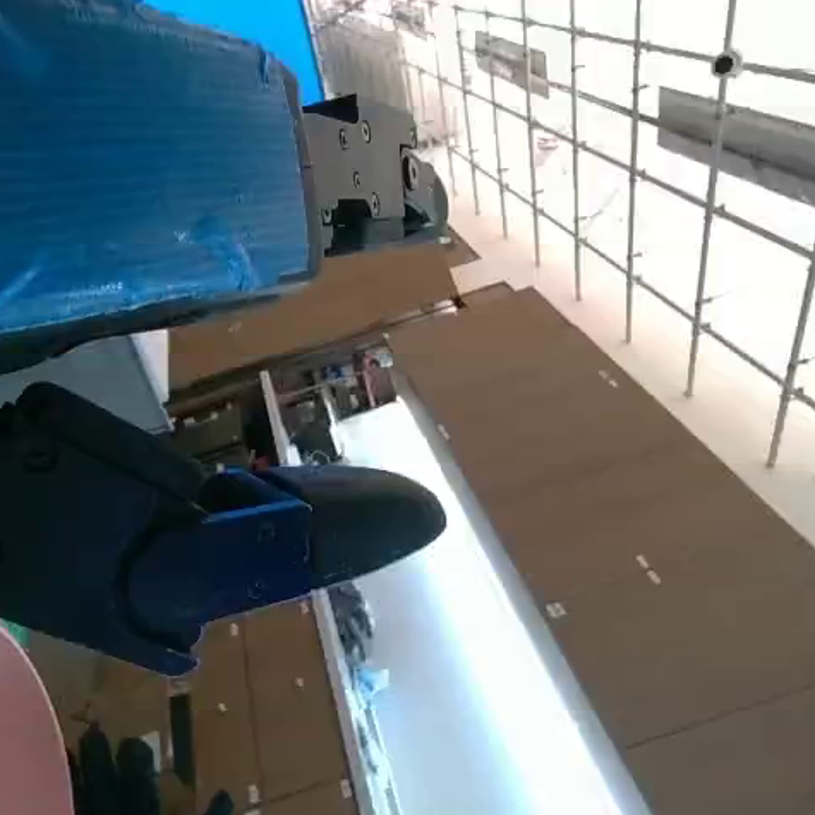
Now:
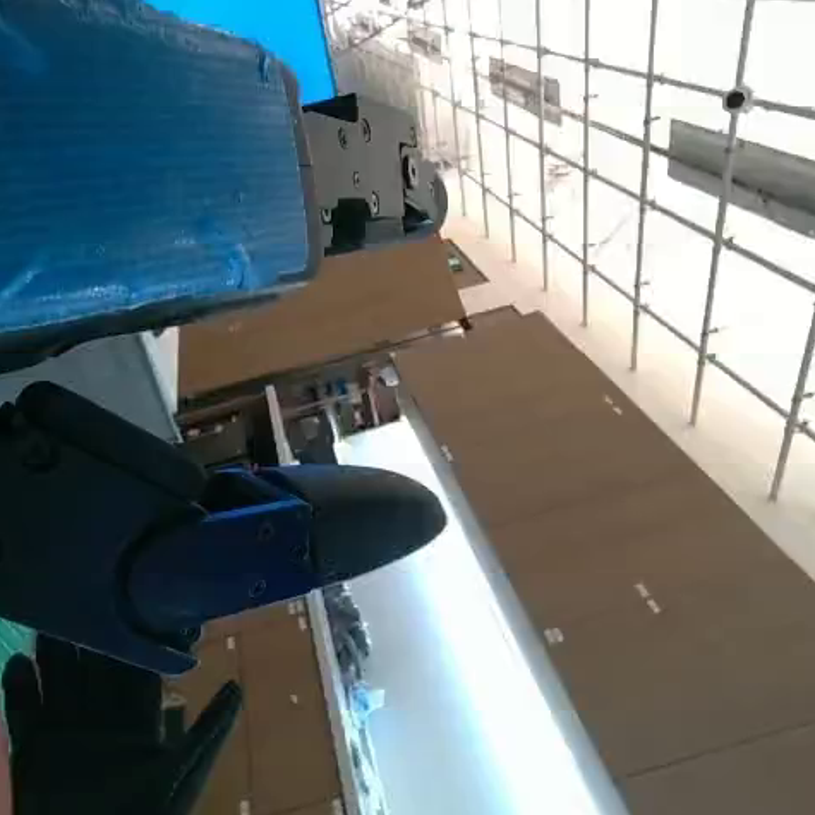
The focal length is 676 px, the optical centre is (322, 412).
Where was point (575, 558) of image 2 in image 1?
[575, 532]
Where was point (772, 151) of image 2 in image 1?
[763, 116]
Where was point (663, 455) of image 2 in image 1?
[659, 426]
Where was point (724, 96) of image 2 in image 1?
[713, 62]
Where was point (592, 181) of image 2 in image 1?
[582, 153]
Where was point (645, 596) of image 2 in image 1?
[646, 567]
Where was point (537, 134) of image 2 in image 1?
[525, 107]
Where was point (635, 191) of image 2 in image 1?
[625, 161]
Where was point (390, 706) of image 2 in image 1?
[395, 684]
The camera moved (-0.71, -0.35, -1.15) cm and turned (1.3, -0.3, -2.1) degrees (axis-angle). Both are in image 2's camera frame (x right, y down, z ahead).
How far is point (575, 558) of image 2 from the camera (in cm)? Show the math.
Match in image 1: (575, 532)
Lens distortion: small
Corrected for the turn = (575, 532) rotated by (-1.3, 0.3, 2.1) degrees = (575, 557)
Disparity in y = 557 - 558 = -1 px, too small to triangulate
Depth by eye ≈ 230.1 cm
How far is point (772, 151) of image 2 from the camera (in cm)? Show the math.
Match in image 1: (763, 116)
Lens distortion: small
Corrected for the turn = (763, 116) rotated by (-1.3, 0.3, 2.1) degrees = (774, 149)
Disparity in x = 774 - 772 = 2 px, too small to triangulate
Depth by eye ≈ 268.7 cm
